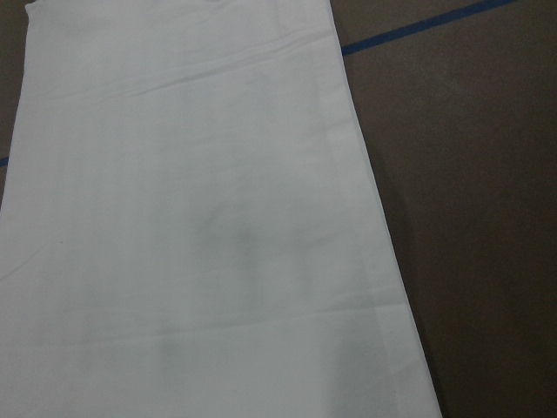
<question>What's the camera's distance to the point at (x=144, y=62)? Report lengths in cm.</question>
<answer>The point at (x=144, y=62) sits about 41.4 cm away.</answer>
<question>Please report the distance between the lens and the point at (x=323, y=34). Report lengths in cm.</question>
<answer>The camera is 36.1 cm from the point at (x=323, y=34).</answer>
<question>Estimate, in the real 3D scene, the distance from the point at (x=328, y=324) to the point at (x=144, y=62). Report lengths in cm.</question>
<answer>I'd say 32.0 cm.</answer>
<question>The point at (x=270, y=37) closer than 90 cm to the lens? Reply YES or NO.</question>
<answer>YES</answer>
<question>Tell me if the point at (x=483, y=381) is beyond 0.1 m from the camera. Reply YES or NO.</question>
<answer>YES</answer>
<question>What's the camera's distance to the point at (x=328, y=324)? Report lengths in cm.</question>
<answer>That's 27.1 cm.</answer>
